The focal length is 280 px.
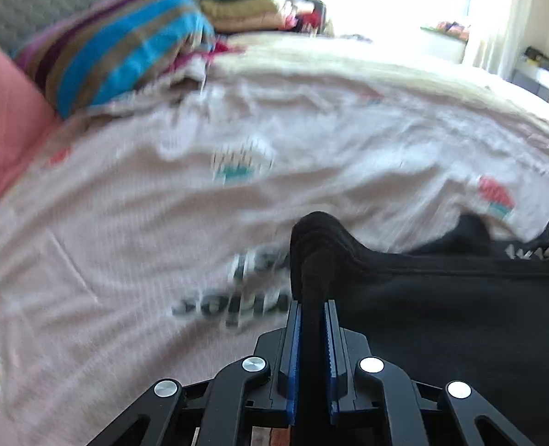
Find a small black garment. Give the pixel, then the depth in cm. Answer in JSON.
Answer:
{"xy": [485, 331], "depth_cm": 11.4}

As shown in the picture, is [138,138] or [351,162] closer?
[351,162]

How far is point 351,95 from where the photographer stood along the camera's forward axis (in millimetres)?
419

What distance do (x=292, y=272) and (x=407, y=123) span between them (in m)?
0.330

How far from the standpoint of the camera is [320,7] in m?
1.798

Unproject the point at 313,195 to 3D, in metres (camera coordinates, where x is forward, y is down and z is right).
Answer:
(0.223, -0.022, 0.031)

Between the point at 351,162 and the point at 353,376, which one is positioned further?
the point at 351,162

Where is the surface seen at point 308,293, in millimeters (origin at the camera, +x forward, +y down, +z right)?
(126, 32, 15)

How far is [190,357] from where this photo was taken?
0.137 metres

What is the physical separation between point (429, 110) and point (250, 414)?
513mm

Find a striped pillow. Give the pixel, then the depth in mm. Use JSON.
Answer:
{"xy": [122, 55], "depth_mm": 411}

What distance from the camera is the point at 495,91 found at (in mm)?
822

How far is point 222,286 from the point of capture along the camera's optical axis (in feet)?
0.545

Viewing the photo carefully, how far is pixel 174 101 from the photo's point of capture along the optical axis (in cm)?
40.7

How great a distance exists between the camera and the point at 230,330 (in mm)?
151

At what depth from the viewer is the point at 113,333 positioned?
144mm

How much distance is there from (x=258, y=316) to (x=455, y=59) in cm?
296.4

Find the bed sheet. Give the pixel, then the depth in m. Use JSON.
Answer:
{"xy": [127, 225], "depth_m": 0.212}

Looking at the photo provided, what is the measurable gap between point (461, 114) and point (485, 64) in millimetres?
2502

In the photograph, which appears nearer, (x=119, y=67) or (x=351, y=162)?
(x=351, y=162)
